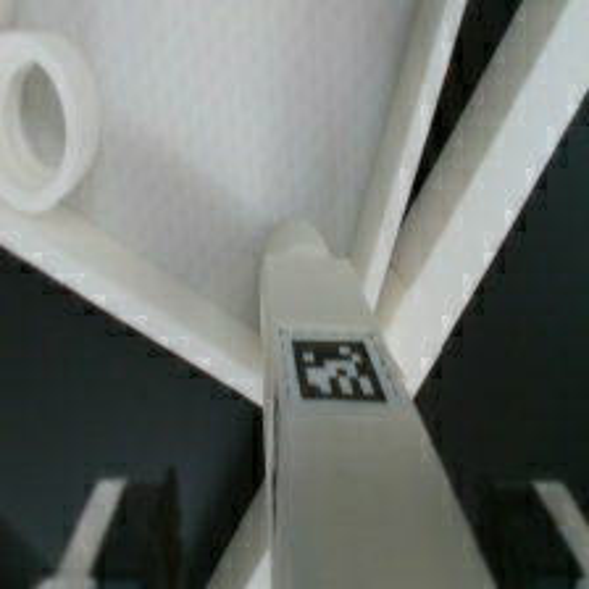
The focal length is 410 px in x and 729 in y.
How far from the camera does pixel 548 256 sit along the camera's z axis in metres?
0.202

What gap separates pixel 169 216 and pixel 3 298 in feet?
0.235

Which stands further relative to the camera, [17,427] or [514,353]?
[514,353]

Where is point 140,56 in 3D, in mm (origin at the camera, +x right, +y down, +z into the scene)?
(-61, -51, 161)

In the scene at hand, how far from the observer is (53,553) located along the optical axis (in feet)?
0.646

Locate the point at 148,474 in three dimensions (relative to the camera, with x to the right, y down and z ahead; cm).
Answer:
(-7.1, 4.9, 19.6)

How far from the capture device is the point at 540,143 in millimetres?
158

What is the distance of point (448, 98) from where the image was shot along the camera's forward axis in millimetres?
181

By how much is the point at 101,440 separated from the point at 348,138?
0.134m

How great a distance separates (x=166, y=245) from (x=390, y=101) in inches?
3.94

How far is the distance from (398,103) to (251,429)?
4.19 inches

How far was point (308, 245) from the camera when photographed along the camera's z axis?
174 mm

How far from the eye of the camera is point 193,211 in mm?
174

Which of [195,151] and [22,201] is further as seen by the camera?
[195,151]

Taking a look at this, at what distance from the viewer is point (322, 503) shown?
0.075m

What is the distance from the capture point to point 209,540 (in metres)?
0.206

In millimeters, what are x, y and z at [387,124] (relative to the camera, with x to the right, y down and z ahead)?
(38, -39, 176)

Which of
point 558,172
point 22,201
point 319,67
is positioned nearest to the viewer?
point 22,201

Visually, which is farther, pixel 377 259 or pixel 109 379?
pixel 109 379

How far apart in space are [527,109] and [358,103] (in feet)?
0.207

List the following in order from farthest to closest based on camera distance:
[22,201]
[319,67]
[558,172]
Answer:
[558,172]
[319,67]
[22,201]

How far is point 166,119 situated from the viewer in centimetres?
16.6

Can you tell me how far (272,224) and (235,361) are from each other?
37 mm
